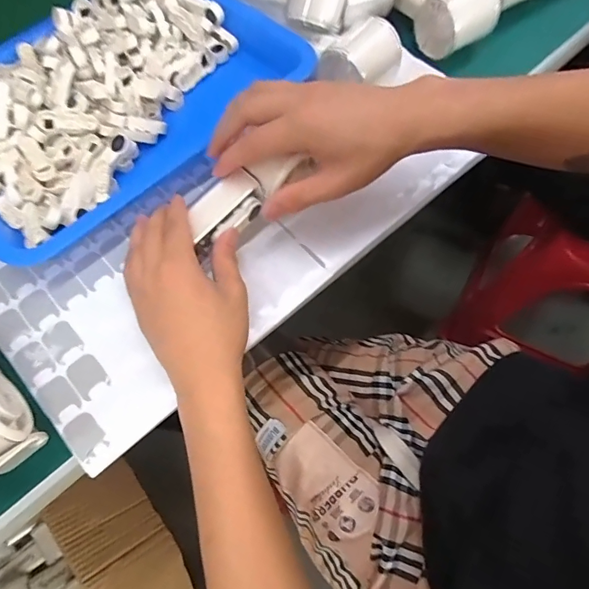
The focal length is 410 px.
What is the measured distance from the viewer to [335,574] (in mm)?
438

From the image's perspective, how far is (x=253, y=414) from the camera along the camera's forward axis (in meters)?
0.448

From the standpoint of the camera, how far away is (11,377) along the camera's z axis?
0.289 meters

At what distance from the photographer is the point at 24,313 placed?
31.3cm

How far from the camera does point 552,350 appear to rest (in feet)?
3.831

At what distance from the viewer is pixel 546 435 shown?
14.03 inches

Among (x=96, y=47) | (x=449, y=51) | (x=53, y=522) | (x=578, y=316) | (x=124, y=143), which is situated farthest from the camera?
(x=578, y=316)

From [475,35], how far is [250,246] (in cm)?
32.4

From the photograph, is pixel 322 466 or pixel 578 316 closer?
pixel 322 466

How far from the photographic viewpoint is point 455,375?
18.97 inches

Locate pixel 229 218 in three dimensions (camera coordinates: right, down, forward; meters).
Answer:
(-0.052, -0.058, 0.326)

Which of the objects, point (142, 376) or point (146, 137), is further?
point (146, 137)

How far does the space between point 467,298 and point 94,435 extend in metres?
0.931

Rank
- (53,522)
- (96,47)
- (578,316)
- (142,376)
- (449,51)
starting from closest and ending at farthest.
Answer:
1. (142,376)
2. (96,47)
3. (449,51)
4. (53,522)
5. (578,316)

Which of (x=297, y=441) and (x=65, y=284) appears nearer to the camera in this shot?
(x=65, y=284)

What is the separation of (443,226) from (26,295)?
1.181 metres

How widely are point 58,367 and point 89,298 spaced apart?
61 millimetres

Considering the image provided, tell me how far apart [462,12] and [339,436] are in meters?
0.430

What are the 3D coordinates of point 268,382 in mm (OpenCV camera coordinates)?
(-30, 98, 446)

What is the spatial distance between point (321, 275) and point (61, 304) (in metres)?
0.213

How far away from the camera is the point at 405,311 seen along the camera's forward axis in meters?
1.163

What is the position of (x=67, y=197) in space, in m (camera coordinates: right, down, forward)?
(-0.191, -0.081, 0.335)

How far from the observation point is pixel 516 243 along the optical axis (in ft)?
4.109
